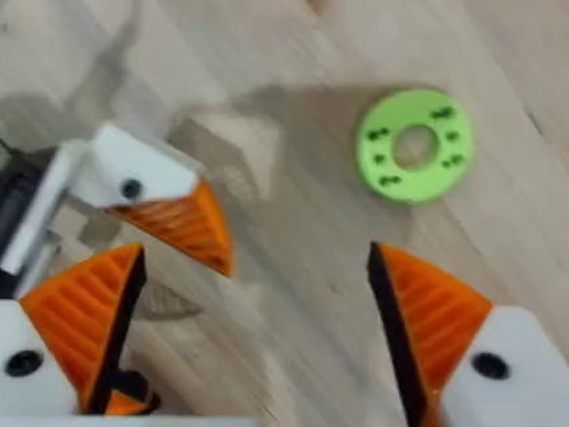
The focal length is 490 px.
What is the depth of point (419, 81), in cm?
38.7
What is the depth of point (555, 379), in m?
0.108
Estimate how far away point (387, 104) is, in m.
0.374
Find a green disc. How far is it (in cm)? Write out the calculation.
Pixel: (426, 108)
Endpoints: (357, 145), (471, 145)
Size in the image = 471 − 357 = 114 px
Physical size ≈ 8.8 cm
Depth = focal length × physical size ÷ size in the image = 490 × 8.8 ÷ 114 = 37.8 cm
